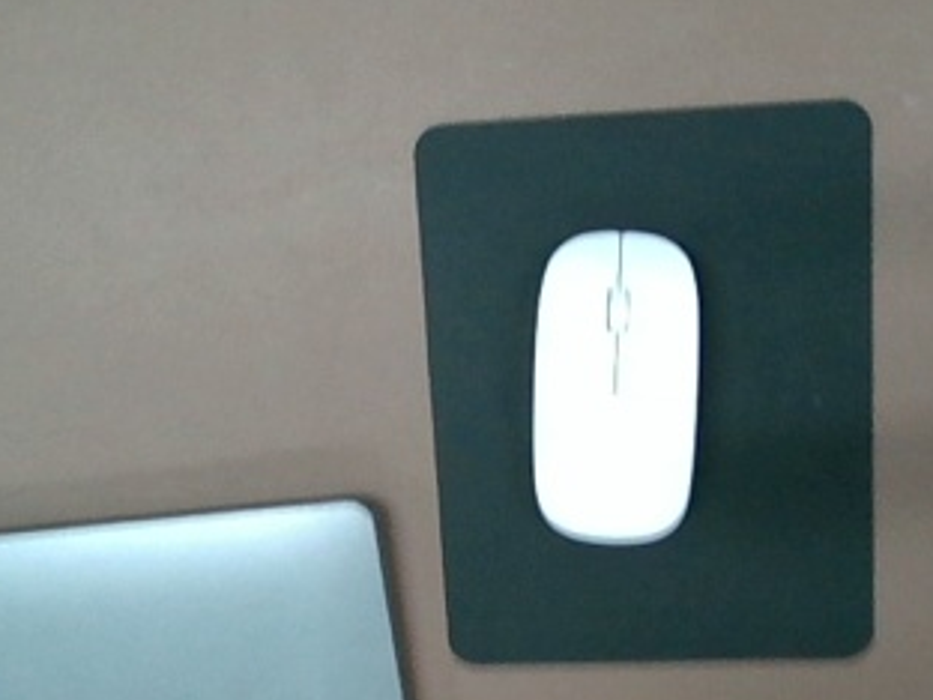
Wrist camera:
Operator: How wide does the white mouse at (x=617, y=315) measure (cm)?
Robot: 5.7 cm
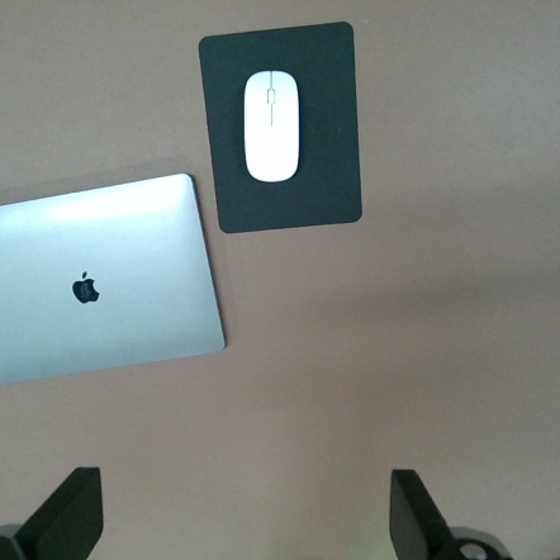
Operator: How wide does the mouse at (x=270, y=91) measure (cm)?
Robot: 5.6 cm
